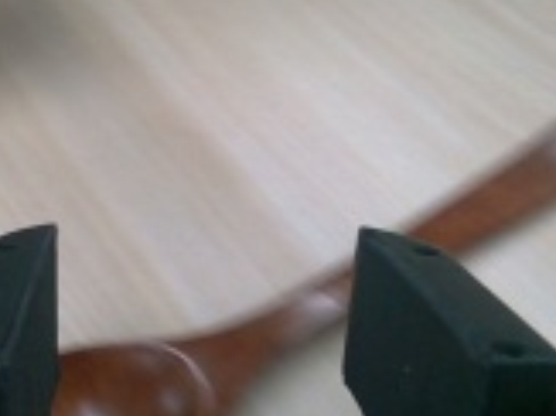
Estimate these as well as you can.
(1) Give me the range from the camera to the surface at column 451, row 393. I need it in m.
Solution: Around 0.080 metres.
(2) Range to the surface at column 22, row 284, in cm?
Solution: Around 8.1 centimetres.
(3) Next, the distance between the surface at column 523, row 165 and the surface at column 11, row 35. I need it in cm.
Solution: Around 13.8 centimetres.
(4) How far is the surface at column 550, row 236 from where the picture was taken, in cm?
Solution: Around 17.7 centimetres.
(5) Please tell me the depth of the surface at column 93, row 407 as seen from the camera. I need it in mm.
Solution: Around 136 millimetres.
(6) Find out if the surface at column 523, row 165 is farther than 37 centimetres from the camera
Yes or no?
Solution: No.
